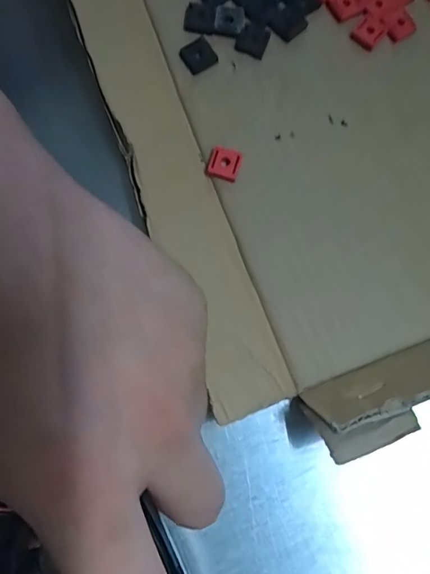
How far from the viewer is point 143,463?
0.367 ft

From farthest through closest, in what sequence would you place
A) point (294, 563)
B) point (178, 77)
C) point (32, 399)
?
point (178, 77)
point (294, 563)
point (32, 399)

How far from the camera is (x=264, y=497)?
17.1 cm

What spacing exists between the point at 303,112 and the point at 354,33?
0.154 ft

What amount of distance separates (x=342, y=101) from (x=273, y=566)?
0.649ft

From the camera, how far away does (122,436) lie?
0.355 feet

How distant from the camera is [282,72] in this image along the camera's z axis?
20.5cm

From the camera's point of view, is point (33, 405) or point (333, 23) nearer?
point (33, 405)

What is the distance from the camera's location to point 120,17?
286 mm

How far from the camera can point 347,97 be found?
0.206 m

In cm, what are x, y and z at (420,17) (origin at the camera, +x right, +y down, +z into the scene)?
(9.9, -13.0, 21.5)

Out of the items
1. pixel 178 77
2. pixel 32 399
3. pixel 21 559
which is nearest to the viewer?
pixel 32 399

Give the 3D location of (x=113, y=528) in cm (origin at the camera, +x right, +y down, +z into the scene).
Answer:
(-2.4, 5.8, 10.6)

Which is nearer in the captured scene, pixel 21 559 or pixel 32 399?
pixel 32 399

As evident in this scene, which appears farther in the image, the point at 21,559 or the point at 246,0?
the point at 246,0

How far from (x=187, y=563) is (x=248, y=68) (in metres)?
0.209

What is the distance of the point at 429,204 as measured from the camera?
8.45 inches

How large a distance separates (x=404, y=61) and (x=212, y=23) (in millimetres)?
92

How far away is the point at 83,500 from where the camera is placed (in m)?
0.104

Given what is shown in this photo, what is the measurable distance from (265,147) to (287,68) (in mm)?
41

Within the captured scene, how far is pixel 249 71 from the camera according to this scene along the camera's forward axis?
0.669 ft

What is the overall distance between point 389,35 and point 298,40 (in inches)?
1.71

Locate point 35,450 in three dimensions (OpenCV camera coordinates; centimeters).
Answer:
(-4.0, 3.7, 10.0)
